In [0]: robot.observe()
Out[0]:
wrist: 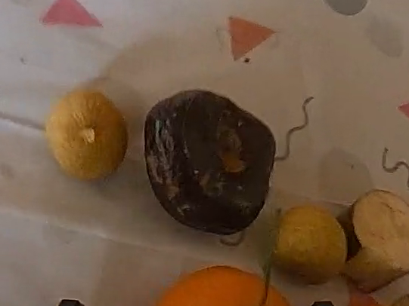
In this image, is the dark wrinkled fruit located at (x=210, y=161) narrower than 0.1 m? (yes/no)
Yes
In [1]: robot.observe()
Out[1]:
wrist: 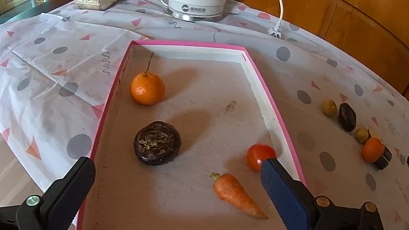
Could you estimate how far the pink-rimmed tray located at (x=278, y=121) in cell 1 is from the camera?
The depth is 0.200 m.
